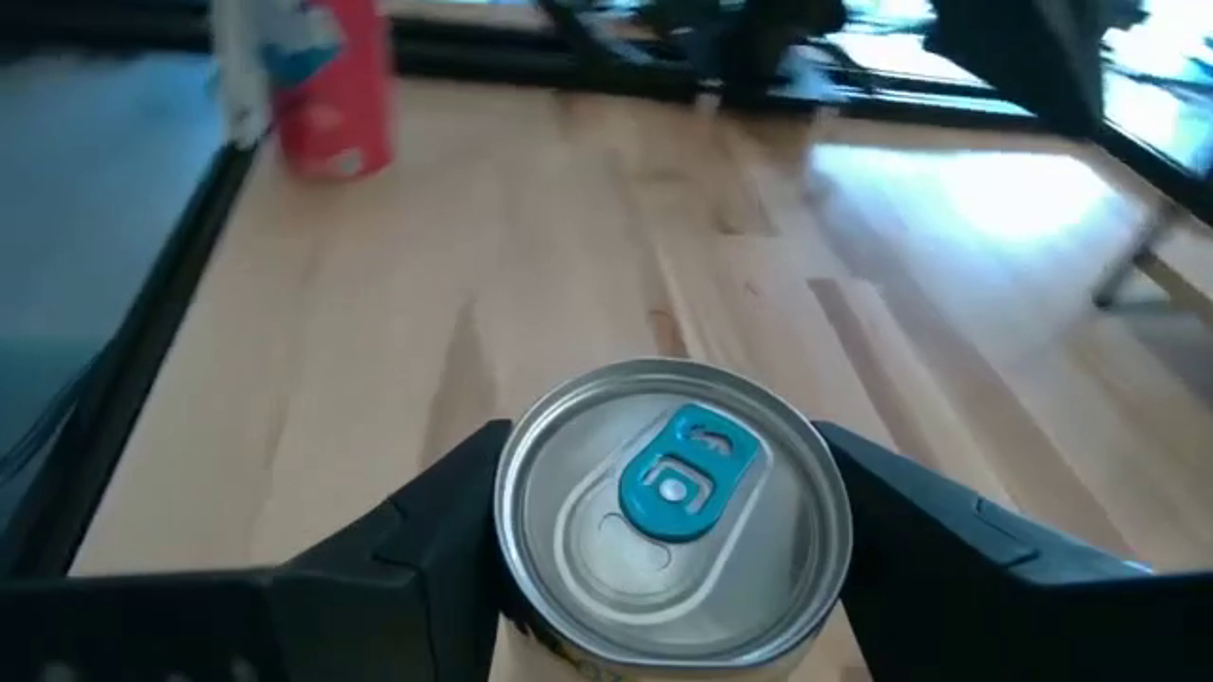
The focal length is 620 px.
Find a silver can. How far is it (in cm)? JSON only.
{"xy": [671, 510], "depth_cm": 8.4}
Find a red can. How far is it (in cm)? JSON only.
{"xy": [326, 55], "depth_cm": 29.9}
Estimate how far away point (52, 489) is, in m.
0.206
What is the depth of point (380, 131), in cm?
34.6
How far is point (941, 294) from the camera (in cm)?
37.9
